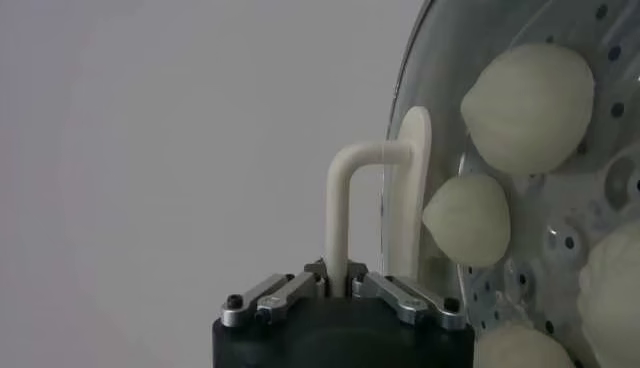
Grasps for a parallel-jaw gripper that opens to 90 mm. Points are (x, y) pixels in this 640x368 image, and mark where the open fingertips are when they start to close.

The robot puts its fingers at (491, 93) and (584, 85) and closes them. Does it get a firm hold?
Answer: Yes

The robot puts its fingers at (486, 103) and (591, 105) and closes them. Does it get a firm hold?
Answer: Yes

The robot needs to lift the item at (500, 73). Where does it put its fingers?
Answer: [[511, 47], [530, 183]]

